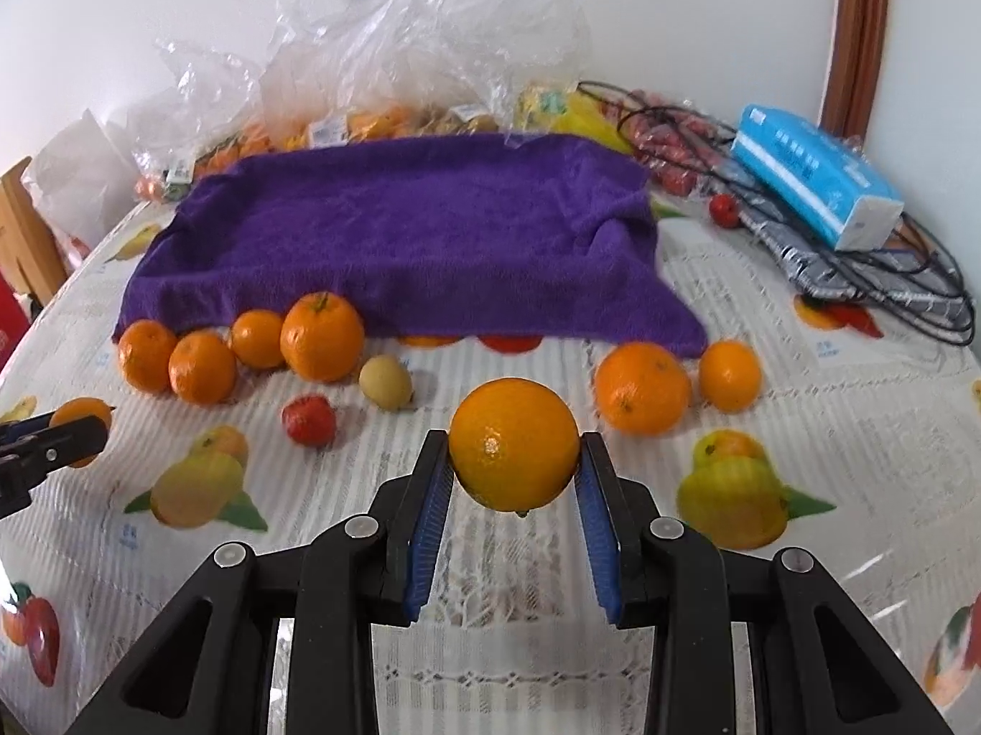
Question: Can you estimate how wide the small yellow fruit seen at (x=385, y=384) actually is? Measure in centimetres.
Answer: I'd estimate 2.3 cm.

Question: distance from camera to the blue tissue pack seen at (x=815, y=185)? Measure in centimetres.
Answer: Looks like 27.8 cm.

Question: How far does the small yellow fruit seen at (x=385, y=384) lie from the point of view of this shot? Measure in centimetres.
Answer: Close to 18.8 cm.

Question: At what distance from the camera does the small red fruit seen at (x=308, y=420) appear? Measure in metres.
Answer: The small red fruit seen at (x=308, y=420) sits about 0.171 m away.

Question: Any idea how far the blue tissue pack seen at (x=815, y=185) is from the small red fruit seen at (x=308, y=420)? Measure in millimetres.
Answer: It comes to 376 mm.

